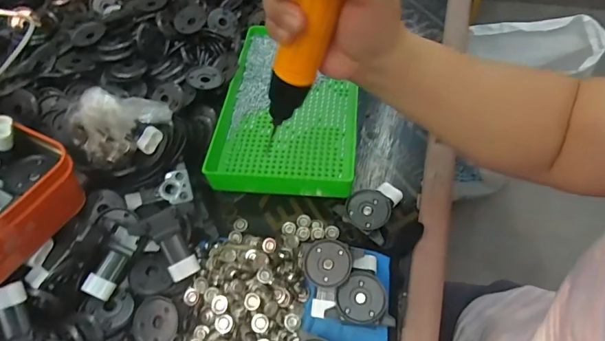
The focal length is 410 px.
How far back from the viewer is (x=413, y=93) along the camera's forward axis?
296mm

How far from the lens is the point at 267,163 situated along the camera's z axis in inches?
16.95

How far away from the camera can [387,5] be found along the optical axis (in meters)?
0.233

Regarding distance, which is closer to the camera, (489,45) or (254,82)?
(254,82)

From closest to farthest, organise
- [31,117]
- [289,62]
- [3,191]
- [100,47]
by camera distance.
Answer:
[289,62] → [3,191] → [31,117] → [100,47]

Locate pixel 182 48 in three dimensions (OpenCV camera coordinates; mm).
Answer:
(-149, -151, 505)

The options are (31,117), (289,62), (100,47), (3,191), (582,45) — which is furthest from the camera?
(582,45)

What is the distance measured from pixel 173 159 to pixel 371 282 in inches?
8.84

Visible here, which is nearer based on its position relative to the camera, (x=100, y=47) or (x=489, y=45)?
(x=100, y=47)

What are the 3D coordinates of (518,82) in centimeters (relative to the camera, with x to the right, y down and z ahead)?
(17.1, -6.9, 32.2)

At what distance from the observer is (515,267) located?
1029mm

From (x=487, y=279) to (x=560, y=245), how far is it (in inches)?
7.45

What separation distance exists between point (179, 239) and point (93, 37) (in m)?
0.280

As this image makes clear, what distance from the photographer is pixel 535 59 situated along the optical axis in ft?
2.401

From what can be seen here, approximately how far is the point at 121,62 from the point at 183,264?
0.832 ft

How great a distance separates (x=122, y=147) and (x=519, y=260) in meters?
0.996

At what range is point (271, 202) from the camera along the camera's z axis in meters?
0.430

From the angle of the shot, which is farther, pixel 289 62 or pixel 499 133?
pixel 499 133

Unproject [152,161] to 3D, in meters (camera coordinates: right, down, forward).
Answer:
(-0.147, -0.008, 0.401)

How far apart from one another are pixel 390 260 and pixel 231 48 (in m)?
0.313

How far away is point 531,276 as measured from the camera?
1.008 meters

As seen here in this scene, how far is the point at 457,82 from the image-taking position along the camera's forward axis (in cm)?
30.2

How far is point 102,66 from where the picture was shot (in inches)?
18.44
